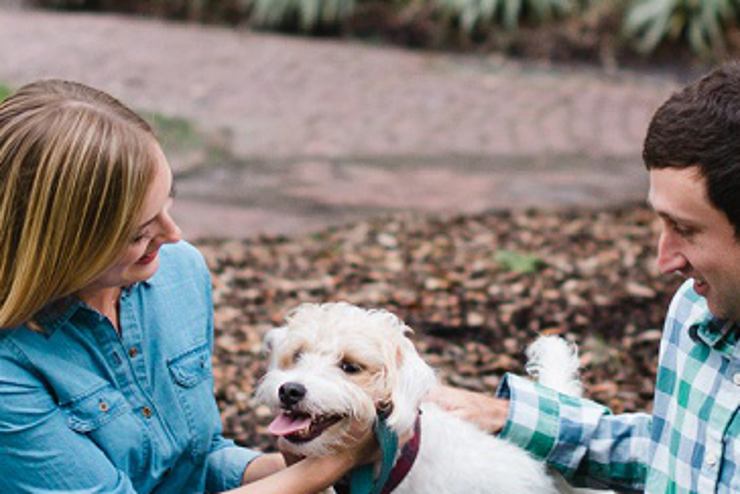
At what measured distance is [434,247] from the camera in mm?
7949

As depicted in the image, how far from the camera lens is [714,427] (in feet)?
10.0

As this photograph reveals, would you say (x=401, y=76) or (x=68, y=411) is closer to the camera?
(x=68, y=411)

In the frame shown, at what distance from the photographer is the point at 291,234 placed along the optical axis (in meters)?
8.36

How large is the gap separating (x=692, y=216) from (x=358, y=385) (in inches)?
34.1

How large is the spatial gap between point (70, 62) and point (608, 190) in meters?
5.02

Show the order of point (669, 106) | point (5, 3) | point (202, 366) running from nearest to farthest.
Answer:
point (669, 106), point (202, 366), point (5, 3)

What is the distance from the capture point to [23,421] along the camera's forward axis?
3183 millimetres

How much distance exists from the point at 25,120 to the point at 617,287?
4.43 m

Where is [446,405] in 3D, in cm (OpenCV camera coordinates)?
(16, 34, 372)

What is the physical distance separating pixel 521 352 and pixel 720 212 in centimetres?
386

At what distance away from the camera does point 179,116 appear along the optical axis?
11415 millimetres

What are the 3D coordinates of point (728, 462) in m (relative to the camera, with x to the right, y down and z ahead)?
(0.63, 0.38, 3.04)

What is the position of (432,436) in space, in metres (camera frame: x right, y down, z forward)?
(0.13, 0.41, 3.78)

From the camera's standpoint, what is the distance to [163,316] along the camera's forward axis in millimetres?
3546

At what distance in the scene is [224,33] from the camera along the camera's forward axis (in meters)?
14.2

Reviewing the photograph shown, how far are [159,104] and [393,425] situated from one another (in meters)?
8.45

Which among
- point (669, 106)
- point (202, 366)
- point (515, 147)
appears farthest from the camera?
point (515, 147)

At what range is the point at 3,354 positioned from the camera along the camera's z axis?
10.5 ft

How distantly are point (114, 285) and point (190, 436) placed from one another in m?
0.41

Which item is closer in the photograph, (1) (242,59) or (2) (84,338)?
(2) (84,338)

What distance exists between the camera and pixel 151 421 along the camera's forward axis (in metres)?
3.47
